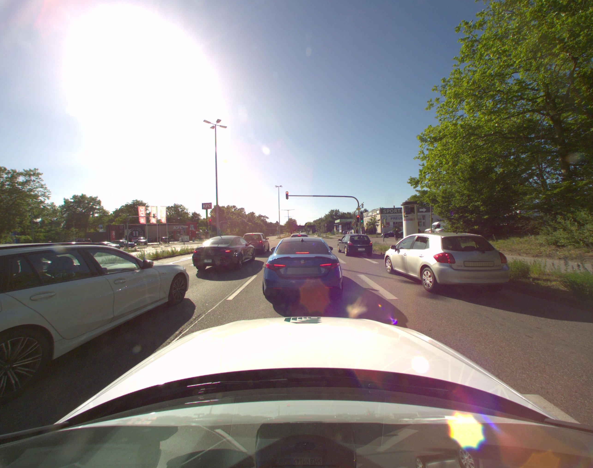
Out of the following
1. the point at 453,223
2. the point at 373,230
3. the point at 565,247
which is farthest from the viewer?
the point at 373,230

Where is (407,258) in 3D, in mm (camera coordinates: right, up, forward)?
(3389, -735, 6768)

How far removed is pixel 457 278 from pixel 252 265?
26.5 ft

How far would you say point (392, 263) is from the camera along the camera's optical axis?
8.01 metres

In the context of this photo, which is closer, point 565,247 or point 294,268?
point 294,268

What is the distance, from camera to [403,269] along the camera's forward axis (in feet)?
23.6

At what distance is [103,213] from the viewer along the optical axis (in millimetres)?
79818

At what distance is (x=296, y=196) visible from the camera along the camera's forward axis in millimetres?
24810

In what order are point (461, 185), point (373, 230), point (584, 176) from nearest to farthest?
point (584, 176), point (461, 185), point (373, 230)

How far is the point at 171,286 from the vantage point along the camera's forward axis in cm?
474

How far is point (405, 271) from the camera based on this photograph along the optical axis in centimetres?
698

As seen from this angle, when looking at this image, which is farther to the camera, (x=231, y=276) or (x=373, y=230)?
(x=373, y=230)

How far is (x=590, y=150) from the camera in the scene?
9.70 m

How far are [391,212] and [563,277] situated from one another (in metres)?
53.4

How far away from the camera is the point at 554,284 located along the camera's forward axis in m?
5.18

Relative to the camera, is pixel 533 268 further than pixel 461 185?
No

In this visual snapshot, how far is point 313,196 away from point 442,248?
20.0 meters

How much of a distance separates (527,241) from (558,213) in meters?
1.63

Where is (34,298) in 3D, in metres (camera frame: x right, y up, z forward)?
(-2.72, -0.66, 2.38)

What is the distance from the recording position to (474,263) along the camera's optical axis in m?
5.08

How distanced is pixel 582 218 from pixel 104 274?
49.7ft

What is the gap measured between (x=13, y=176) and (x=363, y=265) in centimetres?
3062

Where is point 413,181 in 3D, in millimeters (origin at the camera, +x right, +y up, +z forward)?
(12737, 5656, 24017)
